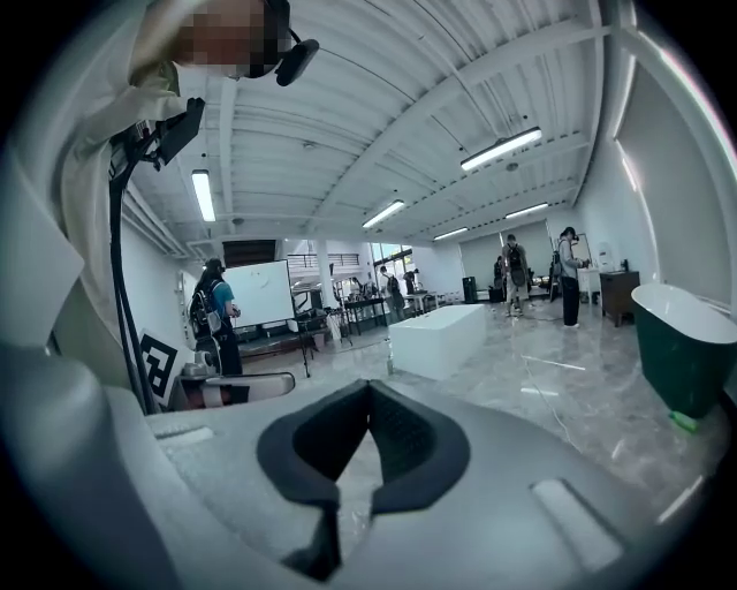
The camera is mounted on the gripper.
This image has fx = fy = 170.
real distance the point at (272, 267) to the point at (509, 217):
5.79 metres.
real distance the point at (243, 392) to the point at (523, 227):
6.61 metres.
real distance the point at (235, 182) to the point at (347, 237):
2.81 metres.
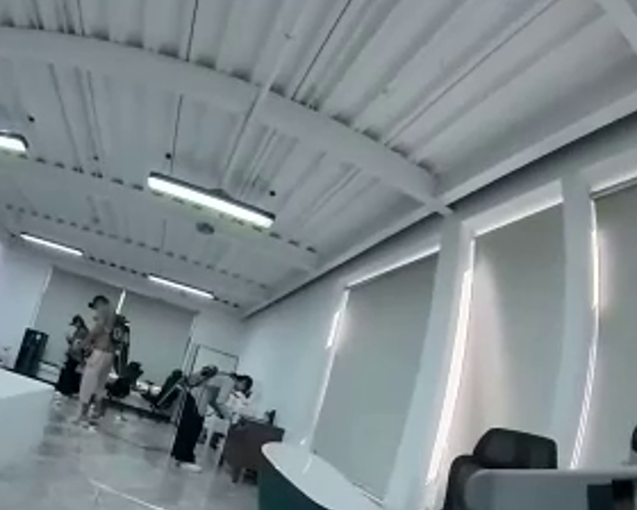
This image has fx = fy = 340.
real distance the point at (135, 410) to the point at (444, 356):
4.83 metres.
real distance the point at (524, 374) to the point at (146, 344):
4.76 metres.
real distance the point at (142, 146) to the point at (524, 344):
3.40 metres.
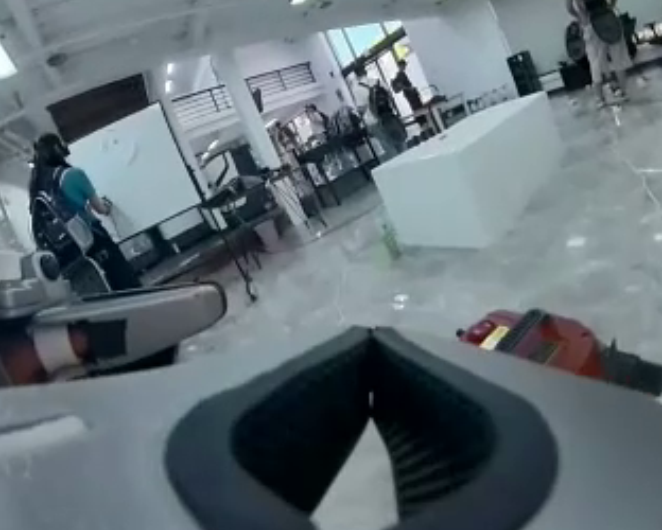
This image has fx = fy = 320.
real distance the point at (414, 206) to the point at (597, 210):
1.03 metres.
real distance the point at (168, 291) to the point at (357, 255):
2.23 metres.
real distance the point at (92, 153) to the point at (654, 5):
7.85 metres.
